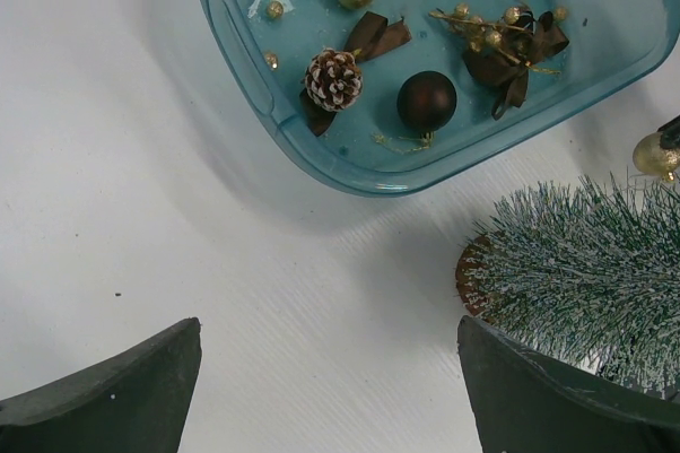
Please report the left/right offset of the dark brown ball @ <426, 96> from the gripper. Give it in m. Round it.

Maybe 0.07 meters to the right.

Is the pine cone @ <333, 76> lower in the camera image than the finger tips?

No.

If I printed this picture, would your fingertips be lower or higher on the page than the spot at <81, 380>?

In the picture, the fingertips appear higher than the spot at <81, 380>.

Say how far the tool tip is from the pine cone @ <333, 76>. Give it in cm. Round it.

25 centimeters in a straight line.

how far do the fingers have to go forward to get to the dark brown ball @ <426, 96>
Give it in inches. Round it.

About 10 inches, forward only.

